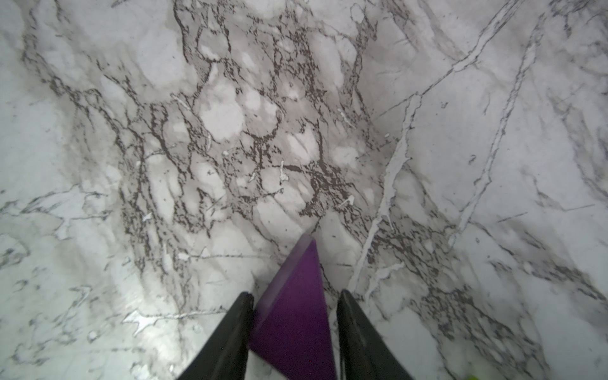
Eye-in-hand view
> The spot at (508,68) farther than the purple triangle at (296,328) by? Answer in a sentence.
The spot at (508,68) is farther by 0.055 m.
